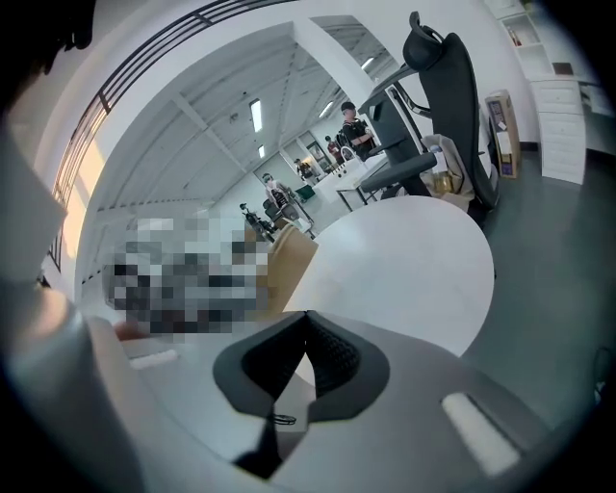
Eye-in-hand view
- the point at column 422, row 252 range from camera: 8.8 inches
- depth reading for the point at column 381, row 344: 6.2 inches
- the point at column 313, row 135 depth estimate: 182.3 inches
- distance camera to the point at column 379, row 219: 14.9 inches
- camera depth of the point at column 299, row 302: 13.4 inches
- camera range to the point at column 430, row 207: 10.8 inches
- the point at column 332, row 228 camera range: 20.4 inches
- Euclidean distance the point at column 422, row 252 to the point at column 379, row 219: 7.0 inches
